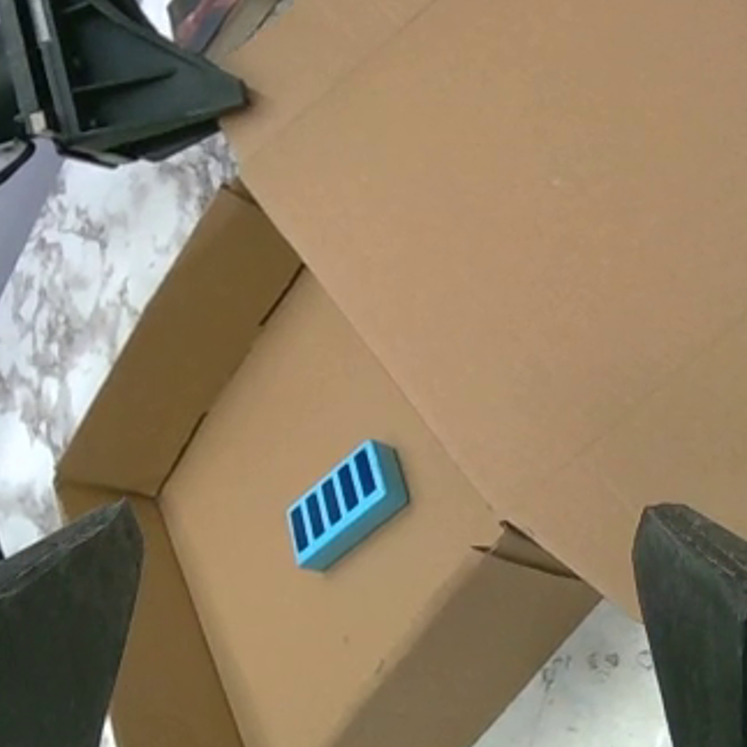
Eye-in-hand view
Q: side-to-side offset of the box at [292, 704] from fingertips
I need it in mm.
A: left 49mm
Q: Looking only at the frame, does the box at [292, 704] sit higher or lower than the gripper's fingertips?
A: lower
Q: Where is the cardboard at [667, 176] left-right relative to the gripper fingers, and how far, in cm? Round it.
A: right 9cm
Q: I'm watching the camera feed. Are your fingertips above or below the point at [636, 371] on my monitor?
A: below
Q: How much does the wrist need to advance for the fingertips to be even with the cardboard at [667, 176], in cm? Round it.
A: ~16cm
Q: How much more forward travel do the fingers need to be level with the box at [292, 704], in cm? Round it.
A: ~7cm
